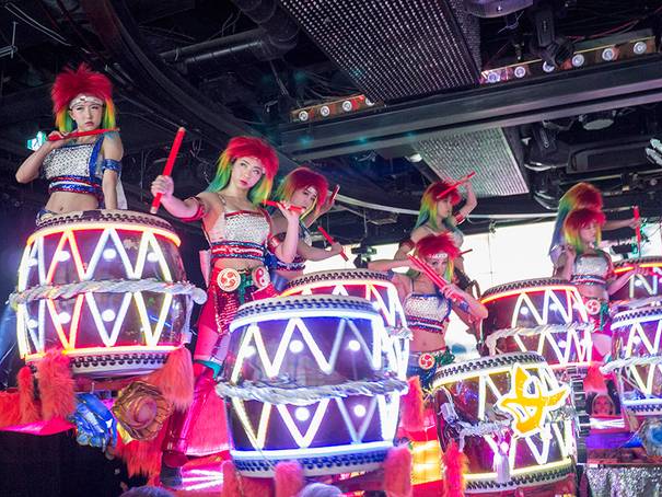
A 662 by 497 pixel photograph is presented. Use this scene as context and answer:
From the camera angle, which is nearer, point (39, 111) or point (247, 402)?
point (247, 402)

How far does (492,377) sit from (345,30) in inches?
87.5

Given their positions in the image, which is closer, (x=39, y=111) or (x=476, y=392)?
(x=476, y=392)

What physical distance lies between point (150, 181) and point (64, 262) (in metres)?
4.06

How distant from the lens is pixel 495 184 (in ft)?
22.9

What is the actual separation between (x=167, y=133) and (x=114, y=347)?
325 cm

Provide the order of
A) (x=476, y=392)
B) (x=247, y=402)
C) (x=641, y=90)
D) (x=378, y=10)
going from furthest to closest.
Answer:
(x=641, y=90) → (x=378, y=10) → (x=476, y=392) → (x=247, y=402)

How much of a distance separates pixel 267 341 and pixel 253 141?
5.12ft

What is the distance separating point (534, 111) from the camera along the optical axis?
15.6ft

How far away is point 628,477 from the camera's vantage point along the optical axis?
11.2 feet

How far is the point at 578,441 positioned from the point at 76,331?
2.04 meters

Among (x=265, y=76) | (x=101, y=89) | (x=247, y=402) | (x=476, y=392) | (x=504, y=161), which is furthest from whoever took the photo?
(x=504, y=161)

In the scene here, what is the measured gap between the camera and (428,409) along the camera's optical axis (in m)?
3.84

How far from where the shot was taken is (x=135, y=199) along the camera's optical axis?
5.97 m

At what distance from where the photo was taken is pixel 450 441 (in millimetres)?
2626

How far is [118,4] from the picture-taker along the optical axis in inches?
130

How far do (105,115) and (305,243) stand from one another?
1301mm

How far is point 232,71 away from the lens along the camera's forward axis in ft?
16.5

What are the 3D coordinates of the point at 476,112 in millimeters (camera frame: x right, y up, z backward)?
(995, 932, -4712)

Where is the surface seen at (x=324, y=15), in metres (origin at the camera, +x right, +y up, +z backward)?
(-0.04, 1.26, -3.74)

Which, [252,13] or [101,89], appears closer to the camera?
[101,89]

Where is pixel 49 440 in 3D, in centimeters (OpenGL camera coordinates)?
(-202, -138, -498)

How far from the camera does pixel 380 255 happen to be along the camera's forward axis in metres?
9.43
